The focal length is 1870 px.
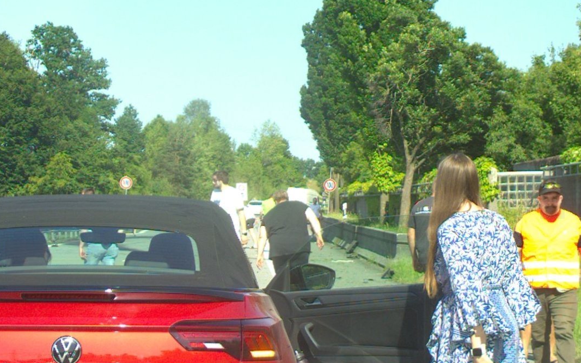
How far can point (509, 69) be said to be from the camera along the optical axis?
53234mm

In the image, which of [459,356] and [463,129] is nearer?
[459,356]

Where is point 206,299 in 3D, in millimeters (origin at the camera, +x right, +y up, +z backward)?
(-321, -449, -7122)

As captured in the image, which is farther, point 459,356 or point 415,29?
point 415,29

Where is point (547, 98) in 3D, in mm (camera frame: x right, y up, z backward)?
(7117, 2270, -52196)

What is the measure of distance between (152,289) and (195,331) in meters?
0.22

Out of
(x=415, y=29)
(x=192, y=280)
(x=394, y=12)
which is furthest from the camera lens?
(x=394, y=12)

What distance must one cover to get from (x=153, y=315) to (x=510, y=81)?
4677 centimetres

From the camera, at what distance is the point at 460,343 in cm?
812

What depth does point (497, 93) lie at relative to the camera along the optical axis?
179ft

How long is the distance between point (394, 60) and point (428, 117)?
9.01 meters

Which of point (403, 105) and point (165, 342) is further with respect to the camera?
point (403, 105)

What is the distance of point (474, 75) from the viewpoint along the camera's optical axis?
5324cm

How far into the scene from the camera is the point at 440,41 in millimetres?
55928

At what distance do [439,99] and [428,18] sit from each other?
7.89 feet

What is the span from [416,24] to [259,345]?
49.0 m

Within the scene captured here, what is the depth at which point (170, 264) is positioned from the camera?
23.3 ft

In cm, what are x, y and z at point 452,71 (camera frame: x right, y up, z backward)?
(473, 322, -5506)

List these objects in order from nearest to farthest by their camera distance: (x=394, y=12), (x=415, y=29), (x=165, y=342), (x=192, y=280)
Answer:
(x=165, y=342), (x=192, y=280), (x=415, y=29), (x=394, y=12)

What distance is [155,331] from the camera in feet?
22.5

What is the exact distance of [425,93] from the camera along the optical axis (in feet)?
176

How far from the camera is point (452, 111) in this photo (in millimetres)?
53832

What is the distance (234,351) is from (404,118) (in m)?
48.2
